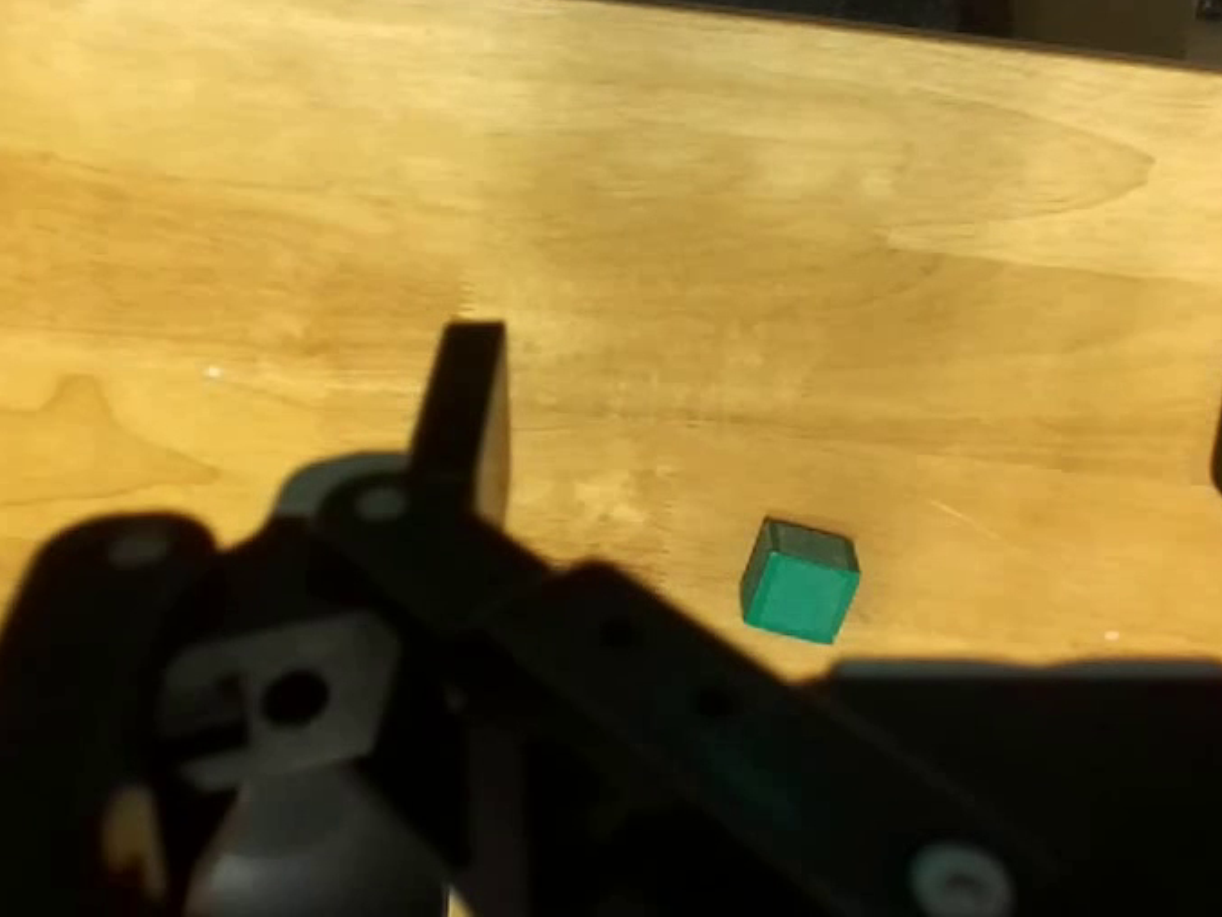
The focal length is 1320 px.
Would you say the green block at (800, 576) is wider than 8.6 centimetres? Nope.
